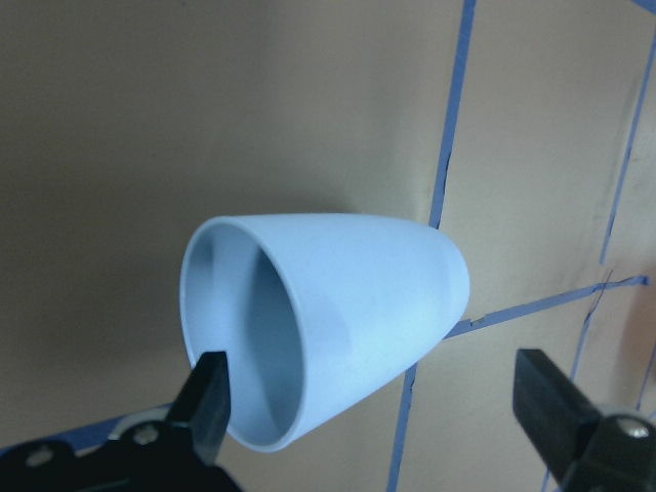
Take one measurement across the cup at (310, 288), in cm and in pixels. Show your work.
Physical size ≈ 7.2 cm
Opposite edges: (266, 216), (374, 391)
Apparent size = √((374 - 266)² + (391 - 216)²) = 206 px
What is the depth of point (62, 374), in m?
0.17
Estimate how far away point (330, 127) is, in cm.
21.5
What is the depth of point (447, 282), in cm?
19.4
